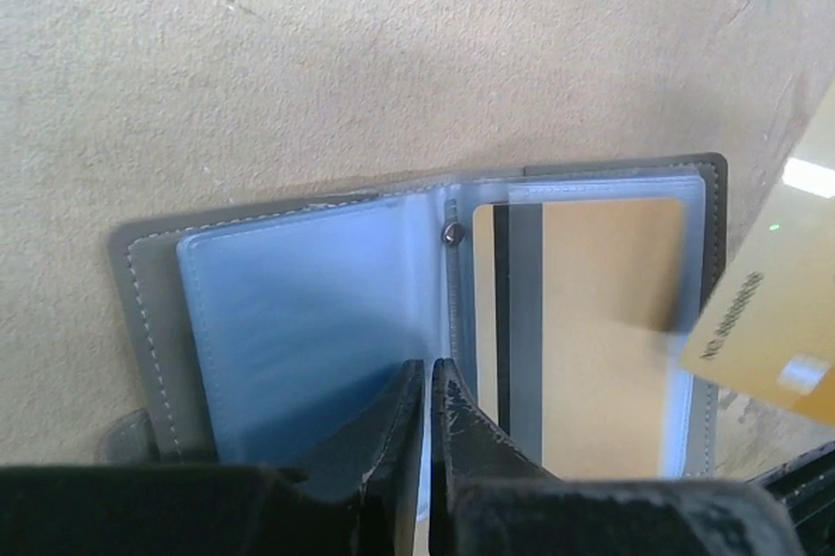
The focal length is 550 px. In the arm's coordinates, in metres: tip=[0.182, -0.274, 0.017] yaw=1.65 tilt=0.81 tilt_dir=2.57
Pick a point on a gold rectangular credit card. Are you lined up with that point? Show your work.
Gold rectangular credit card: at (796, 331)
Where the gripper would land if lowered vertically: (416, 364)
Error right in the picture ≈ 0.059 m
Error up in the picture ≈ 0.018 m
Picture right, in the arm's axes = (cos(yaw), sin(yaw)) = (cos(1.65), sin(1.65)) = (-0.079, 0.997)
Picture up, in the arm's axes = (-sin(yaw), cos(yaw)) = (-0.997, -0.079)
Move = error right × picture right + error up × picture up = 0.059 × (-0.079, 0.997) + 0.018 × (-0.997, -0.079) = (-0.023, 0.057) m
Target = tip + move = (0.182, -0.274) + (-0.023, 0.057) = (0.159, -0.217) m
Distance to move = √((-0.023)² + 0.057²) = 0.061 m
Lined up (within 0.02 m)? 0.061 ≥ 0.02, so no
